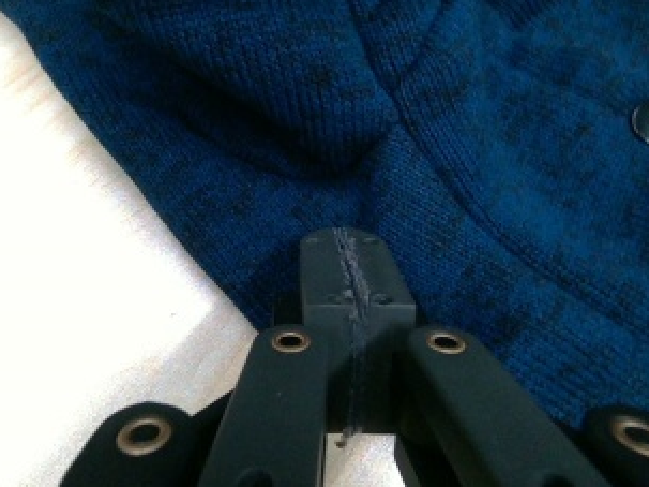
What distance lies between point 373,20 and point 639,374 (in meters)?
0.089

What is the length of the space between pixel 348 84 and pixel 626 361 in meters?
0.077

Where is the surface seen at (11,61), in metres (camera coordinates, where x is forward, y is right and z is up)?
(0.126, -0.089, 0.052)

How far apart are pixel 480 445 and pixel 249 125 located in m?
0.076

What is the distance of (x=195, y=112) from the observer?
10.3 centimetres

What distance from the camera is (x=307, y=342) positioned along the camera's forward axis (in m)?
0.071

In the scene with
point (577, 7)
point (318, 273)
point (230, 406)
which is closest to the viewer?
point (230, 406)

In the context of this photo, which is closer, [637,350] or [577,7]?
[637,350]

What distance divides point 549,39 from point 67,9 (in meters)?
0.137

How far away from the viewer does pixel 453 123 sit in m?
0.106

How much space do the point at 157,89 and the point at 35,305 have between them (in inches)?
2.34

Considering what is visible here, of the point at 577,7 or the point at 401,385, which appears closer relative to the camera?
the point at 401,385

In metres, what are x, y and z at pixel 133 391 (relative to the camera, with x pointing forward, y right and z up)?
(0.105, -0.044, -0.034)

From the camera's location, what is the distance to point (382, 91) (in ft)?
0.329

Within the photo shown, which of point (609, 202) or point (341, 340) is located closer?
point (341, 340)

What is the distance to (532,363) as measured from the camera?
92mm

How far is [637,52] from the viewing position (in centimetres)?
15.2

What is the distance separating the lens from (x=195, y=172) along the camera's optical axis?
0.325 feet

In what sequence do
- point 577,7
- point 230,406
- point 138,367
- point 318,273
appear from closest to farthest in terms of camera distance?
point 230,406 → point 318,273 → point 138,367 → point 577,7

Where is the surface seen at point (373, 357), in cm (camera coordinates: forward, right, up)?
(7.8, 0.8, -1.9)

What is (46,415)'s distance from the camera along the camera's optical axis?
101 millimetres

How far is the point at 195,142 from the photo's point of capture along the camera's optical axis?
103 mm

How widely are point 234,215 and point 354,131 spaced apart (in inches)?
1.21
